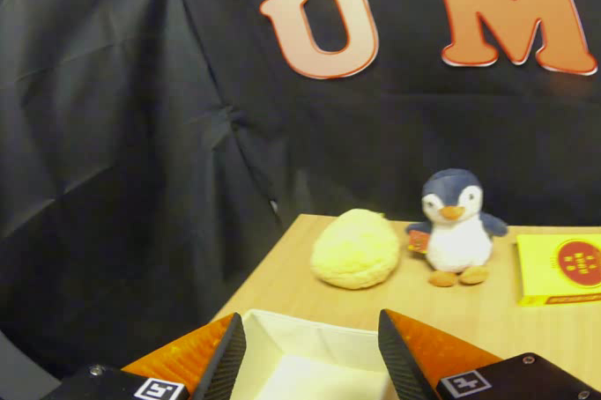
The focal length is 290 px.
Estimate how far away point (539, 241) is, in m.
0.43
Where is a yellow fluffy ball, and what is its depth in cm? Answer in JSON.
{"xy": [355, 249], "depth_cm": 47.4}
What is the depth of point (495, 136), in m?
0.53
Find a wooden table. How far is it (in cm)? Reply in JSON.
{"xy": [525, 329], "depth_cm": 31.9}
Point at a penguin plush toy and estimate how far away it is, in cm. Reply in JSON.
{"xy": [455, 227], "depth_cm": 44.0}
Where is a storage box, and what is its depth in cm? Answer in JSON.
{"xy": [305, 390], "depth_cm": 33.1}
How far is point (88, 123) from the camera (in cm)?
62.4
